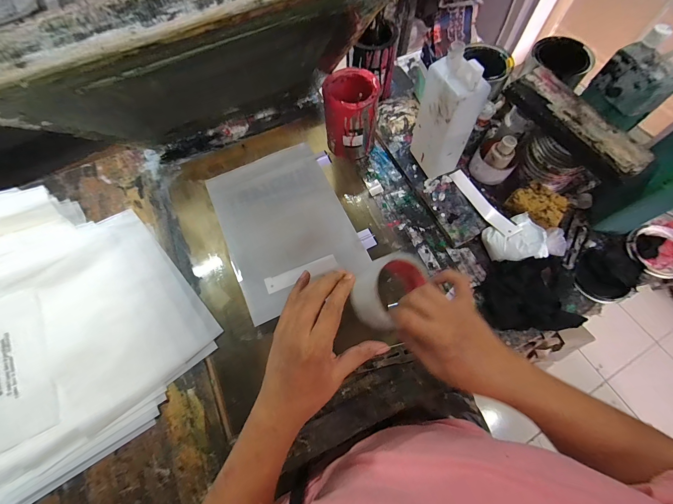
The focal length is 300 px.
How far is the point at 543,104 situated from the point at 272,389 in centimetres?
61.3

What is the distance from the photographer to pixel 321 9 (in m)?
0.29

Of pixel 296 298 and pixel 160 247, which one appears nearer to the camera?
pixel 296 298

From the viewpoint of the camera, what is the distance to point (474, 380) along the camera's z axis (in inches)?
12.05

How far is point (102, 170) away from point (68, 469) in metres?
0.59

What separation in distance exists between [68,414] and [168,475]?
195 mm

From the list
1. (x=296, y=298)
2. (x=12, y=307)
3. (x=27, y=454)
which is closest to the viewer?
(x=296, y=298)

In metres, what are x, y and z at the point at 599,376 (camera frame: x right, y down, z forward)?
(1.117, 0.528, 1.252)

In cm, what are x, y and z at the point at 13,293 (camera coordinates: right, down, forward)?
(-59.0, 7.7, 53.8)

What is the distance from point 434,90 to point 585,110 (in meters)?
0.26

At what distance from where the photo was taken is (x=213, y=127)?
27.97 inches

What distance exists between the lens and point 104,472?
1.484 feet

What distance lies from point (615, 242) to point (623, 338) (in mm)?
1084

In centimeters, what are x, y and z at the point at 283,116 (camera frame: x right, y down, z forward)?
(-13.2, -33.8, 73.6)

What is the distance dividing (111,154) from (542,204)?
951 millimetres

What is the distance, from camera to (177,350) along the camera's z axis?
0.52m

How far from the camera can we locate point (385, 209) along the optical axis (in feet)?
2.05

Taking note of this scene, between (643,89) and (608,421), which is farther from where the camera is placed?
(643,89)

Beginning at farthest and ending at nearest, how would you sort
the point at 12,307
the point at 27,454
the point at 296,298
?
the point at 12,307
the point at 27,454
the point at 296,298

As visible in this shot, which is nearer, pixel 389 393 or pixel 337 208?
pixel 389 393

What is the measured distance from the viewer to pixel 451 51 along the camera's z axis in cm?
46.1

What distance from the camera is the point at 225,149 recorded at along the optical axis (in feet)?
2.33

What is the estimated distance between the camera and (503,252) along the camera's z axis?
54.6 centimetres
